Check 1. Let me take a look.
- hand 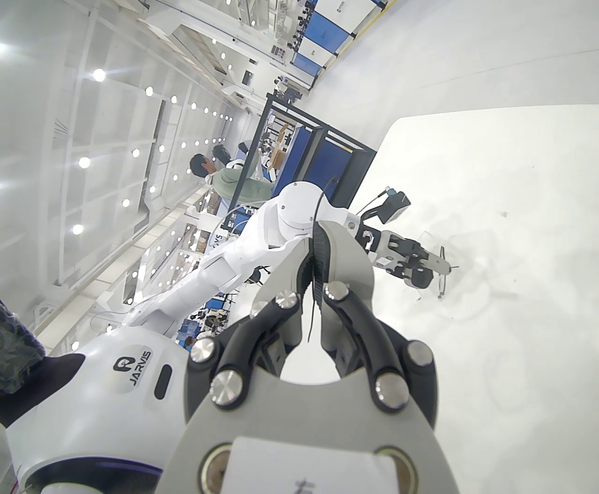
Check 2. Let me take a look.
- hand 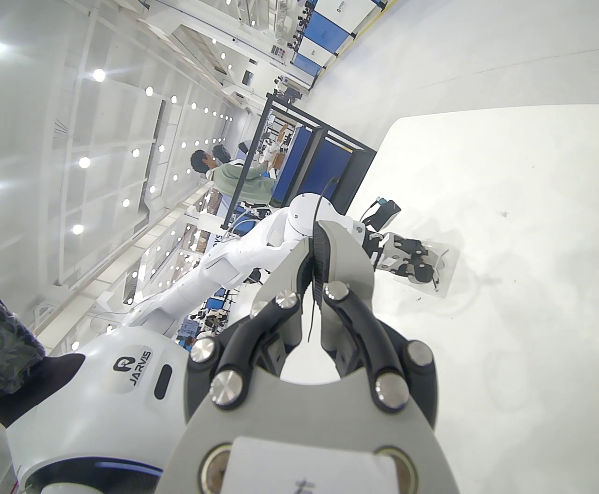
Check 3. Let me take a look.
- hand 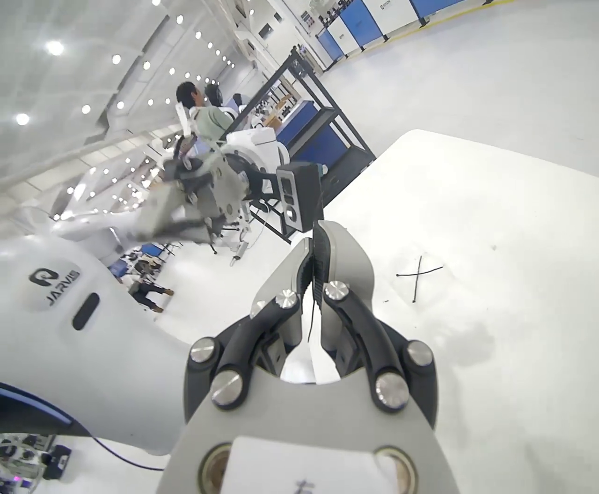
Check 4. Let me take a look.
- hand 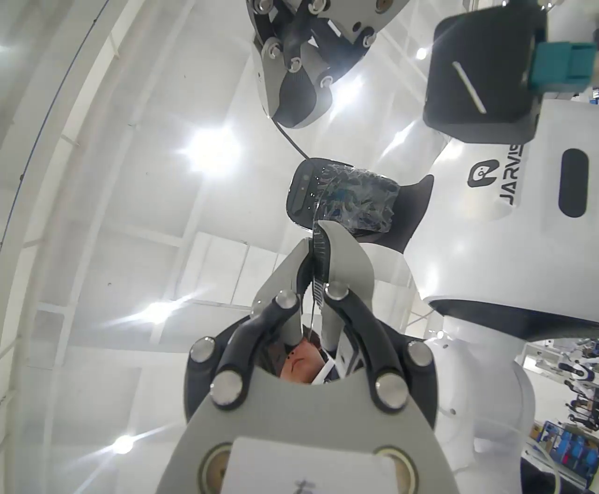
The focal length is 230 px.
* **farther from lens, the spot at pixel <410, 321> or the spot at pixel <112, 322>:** The spot at pixel <410, 321>.
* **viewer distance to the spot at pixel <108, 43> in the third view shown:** 10.9 feet.
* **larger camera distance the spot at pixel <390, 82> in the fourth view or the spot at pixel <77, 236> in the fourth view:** The spot at pixel <390, 82> in the fourth view.
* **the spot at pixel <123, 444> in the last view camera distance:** 11.9 feet.
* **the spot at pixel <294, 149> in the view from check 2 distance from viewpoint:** 6.3 feet.
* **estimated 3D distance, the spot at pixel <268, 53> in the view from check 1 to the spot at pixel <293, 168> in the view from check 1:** 16.0 feet.
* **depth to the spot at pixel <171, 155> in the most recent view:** 11.7 feet.
